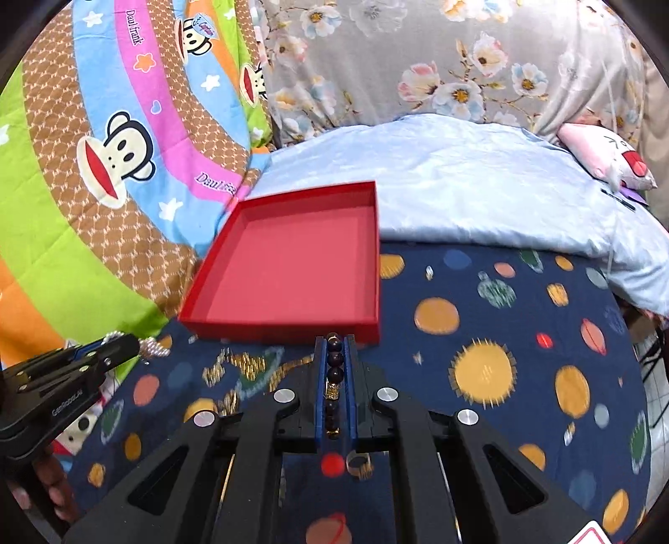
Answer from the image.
So how far away from us is point (437,180) in this picture in centimetres? Tell me briefly.
=> About 47.5 cm from the camera.
Distance of the pale blue blanket at pixel (481,180) from the lens in centimetres? Tell me briefly.
=> 46.2 cm, roughly.
How far away does point (133,373) sit from the point where this was shot in centimetres? Tell me briefly.
=> The camera is 26.6 cm from point (133,373).
what depth is point (423,281) at
Measure in centimetres. Tell me briefly.
=> Around 31.4 cm.
Based on this photo, what's the distance between the pale blue blanket at pixel (481,180) and point (356,200) in centimetres? Tell me briefly.
=> Approximately 30.0 cm.
